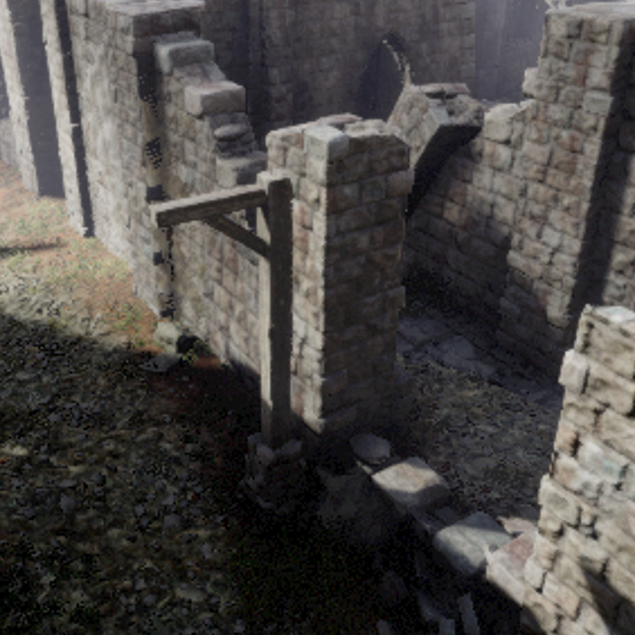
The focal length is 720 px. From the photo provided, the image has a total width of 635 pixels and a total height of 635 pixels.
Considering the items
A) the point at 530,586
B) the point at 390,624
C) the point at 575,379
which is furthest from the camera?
the point at 390,624

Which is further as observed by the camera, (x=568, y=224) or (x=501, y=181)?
(x=501, y=181)

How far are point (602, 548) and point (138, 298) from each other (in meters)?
10.6

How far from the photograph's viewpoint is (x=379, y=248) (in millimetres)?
9298

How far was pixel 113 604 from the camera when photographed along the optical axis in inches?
338

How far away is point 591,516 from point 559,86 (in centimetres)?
710

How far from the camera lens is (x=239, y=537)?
380 inches

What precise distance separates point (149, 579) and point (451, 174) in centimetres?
914

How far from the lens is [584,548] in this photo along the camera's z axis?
6.82 meters

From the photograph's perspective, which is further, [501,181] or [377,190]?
[501,181]

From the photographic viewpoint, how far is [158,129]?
12350 mm

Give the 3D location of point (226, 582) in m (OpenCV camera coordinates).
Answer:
(-1.16, 3.15, 9.02)

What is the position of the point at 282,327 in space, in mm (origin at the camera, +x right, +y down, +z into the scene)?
(-445, 85, 8454)

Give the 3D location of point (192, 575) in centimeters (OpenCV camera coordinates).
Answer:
(-158, 310, 903)

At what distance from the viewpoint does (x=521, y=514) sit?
34.4 feet

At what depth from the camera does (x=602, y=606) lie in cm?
687

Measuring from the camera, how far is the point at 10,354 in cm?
1288

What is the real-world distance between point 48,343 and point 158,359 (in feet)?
7.36

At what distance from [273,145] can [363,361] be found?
3190 mm

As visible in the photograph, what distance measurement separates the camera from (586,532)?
22.1 ft

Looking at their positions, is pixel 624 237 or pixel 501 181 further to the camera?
pixel 501 181

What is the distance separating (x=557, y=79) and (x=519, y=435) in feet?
18.1

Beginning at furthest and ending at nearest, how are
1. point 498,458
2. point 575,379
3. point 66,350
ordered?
point 66,350 > point 498,458 > point 575,379
